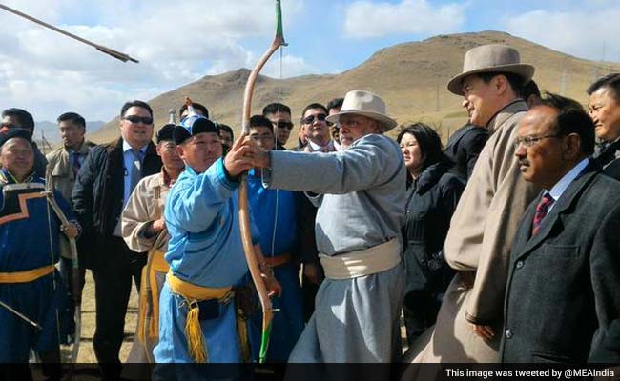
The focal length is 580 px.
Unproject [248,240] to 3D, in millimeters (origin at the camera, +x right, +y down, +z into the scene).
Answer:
(-320, 260, 3004)

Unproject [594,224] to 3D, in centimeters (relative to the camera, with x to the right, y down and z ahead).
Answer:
(109, 13, 221)

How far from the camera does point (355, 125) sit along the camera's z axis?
132 inches

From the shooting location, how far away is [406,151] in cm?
479

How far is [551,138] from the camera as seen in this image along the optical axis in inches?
96.9

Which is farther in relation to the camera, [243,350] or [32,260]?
[32,260]

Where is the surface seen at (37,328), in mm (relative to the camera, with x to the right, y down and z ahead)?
(-2149, 1088, 4559)

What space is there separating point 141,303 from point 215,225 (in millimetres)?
1405

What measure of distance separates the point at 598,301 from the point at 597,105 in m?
1.93

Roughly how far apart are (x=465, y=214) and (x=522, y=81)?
88 centimetres

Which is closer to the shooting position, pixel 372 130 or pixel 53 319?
pixel 372 130

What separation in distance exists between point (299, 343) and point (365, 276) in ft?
1.87

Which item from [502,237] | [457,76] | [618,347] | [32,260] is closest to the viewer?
[618,347]

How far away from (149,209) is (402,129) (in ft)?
7.40

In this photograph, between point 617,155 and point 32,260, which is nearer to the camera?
point 617,155

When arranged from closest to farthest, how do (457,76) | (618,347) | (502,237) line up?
(618,347), (502,237), (457,76)

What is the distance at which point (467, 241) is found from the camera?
2949mm

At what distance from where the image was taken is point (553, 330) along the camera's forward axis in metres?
2.34

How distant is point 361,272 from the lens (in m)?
3.18

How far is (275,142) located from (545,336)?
3.10 meters

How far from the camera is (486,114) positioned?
3.19 metres

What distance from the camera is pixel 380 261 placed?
3193 mm

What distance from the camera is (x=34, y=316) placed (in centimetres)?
453
